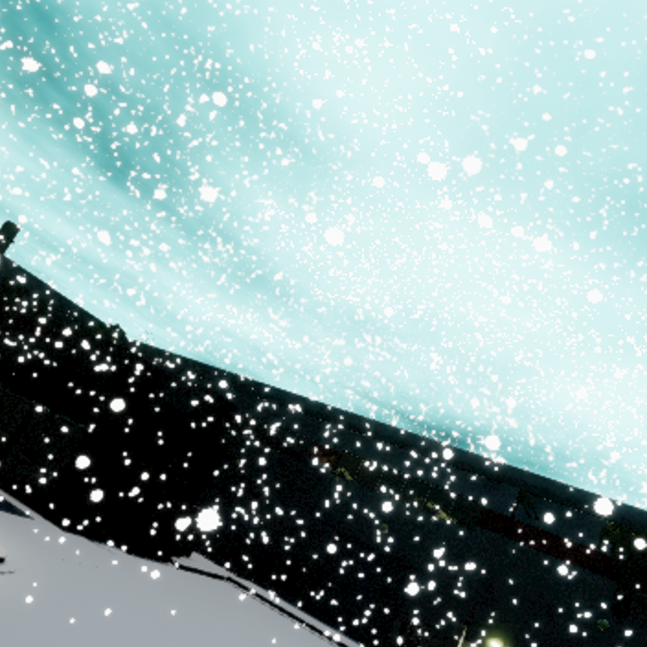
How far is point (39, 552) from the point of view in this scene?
19111 mm

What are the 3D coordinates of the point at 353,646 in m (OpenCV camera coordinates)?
(1.49, 15.24, 26.20)

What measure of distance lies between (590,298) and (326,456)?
30.4 meters

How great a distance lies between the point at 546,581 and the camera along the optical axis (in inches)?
986

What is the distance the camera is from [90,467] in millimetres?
25504

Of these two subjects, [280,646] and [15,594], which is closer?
[15,594]

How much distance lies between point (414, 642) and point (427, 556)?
13.8 feet

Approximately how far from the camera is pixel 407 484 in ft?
102

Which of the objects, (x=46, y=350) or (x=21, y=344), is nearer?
(x=46, y=350)

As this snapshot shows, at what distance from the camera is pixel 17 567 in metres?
16.2

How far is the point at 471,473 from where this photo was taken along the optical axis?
29.4 metres

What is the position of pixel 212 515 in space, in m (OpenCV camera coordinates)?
(-0.65, 1.18, 3.53)

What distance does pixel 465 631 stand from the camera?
83.7ft

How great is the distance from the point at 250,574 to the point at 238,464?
22.5 ft

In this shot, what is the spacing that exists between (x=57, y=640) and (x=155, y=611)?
6.18 m

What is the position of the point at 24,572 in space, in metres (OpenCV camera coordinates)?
(-7.95, 6.85, 16.24)

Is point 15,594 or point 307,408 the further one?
point 307,408

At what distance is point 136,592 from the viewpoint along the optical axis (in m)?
19.4

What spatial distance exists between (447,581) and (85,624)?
18.3 meters

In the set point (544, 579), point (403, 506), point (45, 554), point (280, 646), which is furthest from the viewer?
point (403, 506)

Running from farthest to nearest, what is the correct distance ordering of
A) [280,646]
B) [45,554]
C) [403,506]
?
[403,506]
[280,646]
[45,554]

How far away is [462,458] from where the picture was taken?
29865 millimetres

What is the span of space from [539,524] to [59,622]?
21.1m
